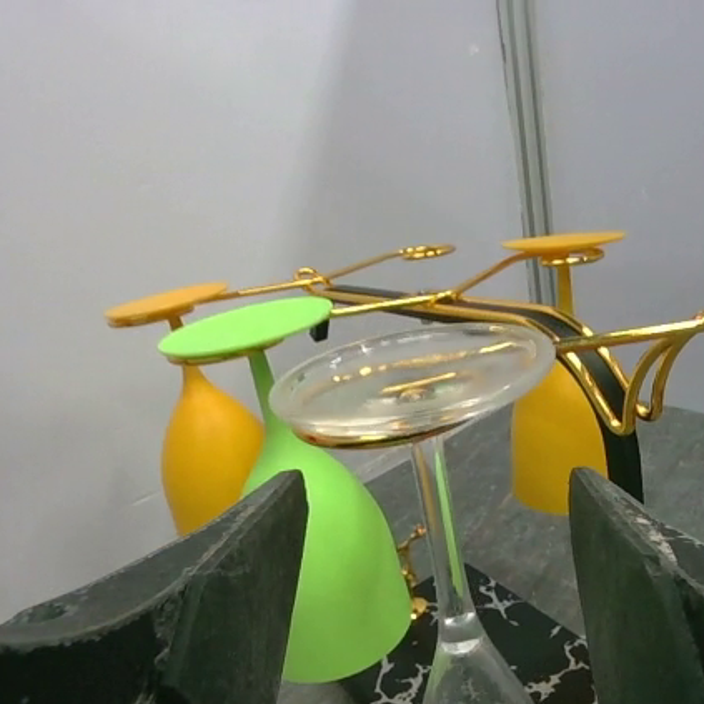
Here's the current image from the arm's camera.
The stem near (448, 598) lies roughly 1.7 inches from the fingertips.
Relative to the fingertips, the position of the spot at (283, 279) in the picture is higher.
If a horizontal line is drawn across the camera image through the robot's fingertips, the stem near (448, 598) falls below it.
